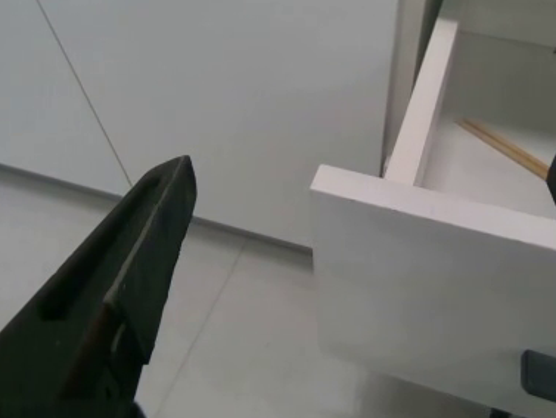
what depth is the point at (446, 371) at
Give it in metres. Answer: 0.334
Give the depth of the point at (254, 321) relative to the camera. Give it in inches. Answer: 27.4
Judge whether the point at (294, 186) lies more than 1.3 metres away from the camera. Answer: No
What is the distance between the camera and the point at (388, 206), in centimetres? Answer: 22.0
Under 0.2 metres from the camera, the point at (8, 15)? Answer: No
